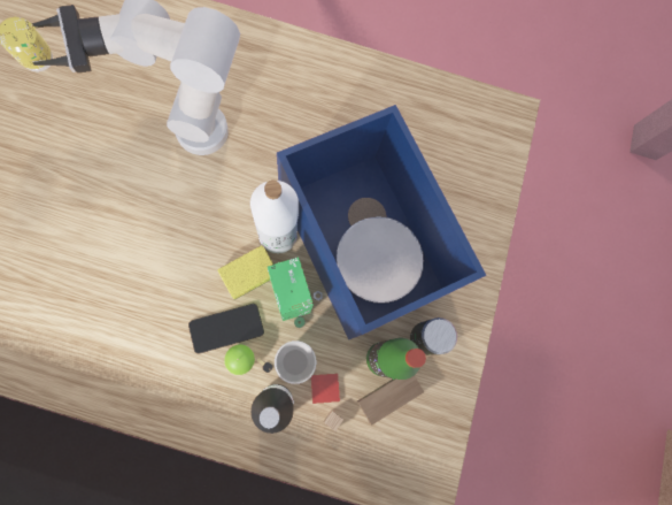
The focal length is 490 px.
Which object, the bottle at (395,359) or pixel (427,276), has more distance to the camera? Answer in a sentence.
Of the bottle at (395,359) and pixel (427,276), the more distant from the viewpoint is pixel (427,276).
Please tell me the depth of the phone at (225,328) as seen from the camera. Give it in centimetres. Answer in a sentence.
From the viewpoint of this photo, the phone at (225,328) is 106.5 centimetres away.
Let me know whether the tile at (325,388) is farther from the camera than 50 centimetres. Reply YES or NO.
YES
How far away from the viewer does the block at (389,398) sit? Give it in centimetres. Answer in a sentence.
From the lens, the block at (389,398) is about 104.2 centimetres away.
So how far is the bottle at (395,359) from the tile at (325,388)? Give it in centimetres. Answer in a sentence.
The direct distance between the bottle at (395,359) and the tile at (325,388) works out to 25.2 centimetres.
